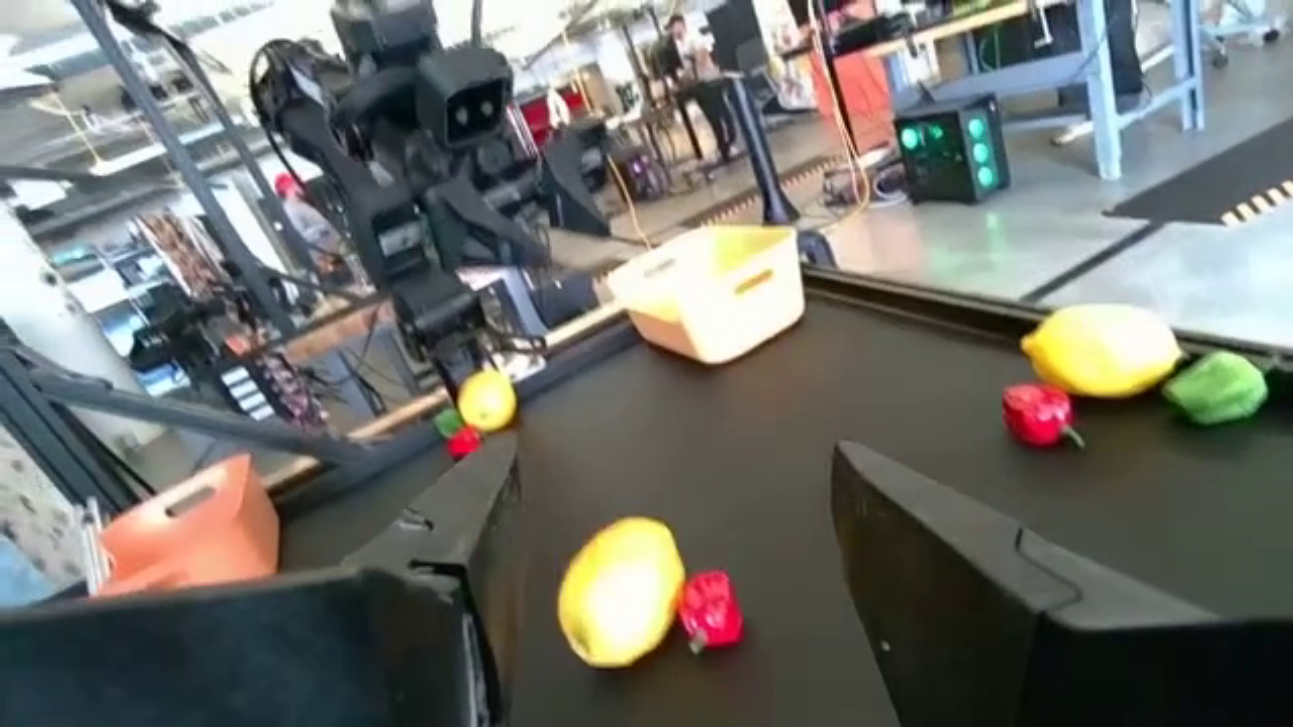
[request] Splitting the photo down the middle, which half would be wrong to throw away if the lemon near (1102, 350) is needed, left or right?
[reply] Right
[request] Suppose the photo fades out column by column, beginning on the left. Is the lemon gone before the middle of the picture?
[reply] No
